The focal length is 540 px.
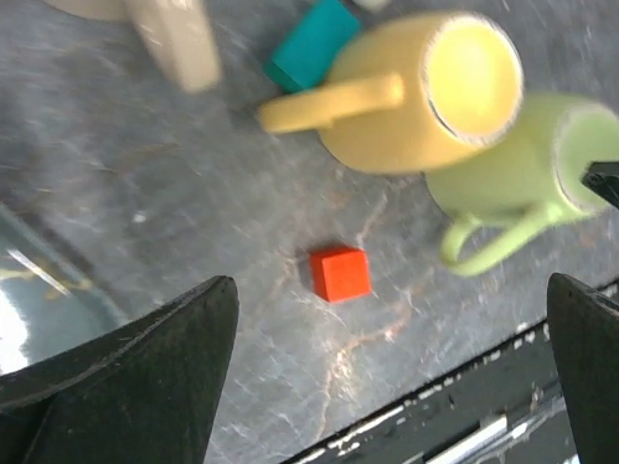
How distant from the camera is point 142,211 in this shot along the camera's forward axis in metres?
0.286

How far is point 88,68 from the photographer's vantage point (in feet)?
0.894

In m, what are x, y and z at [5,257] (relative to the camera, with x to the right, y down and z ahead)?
(-0.134, 0.011, 0.265)

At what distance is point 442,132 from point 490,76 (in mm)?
35

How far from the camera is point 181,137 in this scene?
28.8 centimetres

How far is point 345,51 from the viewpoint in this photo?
0.278 metres

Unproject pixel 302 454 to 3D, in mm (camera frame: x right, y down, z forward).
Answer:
(-3, 133, 328)

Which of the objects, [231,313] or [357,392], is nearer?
[231,313]

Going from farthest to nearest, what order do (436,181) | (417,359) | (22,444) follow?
(417,359) > (436,181) > (22,444)

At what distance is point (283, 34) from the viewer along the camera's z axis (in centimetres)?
29.9

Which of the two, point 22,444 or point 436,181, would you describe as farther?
point 436,181

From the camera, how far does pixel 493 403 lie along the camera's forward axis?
0.370 meters

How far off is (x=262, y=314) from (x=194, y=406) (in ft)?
0.615

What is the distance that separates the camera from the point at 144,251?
0.288m

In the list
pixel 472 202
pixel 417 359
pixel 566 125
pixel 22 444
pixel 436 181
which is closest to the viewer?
pixel 22 444

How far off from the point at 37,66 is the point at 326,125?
13.7 cm

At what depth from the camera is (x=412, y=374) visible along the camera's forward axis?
1.137ft

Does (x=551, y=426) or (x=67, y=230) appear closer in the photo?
(x=67, y=230)

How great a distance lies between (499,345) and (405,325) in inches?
3.24

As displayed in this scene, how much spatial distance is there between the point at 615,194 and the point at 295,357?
7.79 inches

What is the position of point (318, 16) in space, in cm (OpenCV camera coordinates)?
(0.5, -11.2, 27.9)

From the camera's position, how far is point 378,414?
0.342 metres

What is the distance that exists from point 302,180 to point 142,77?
97mm
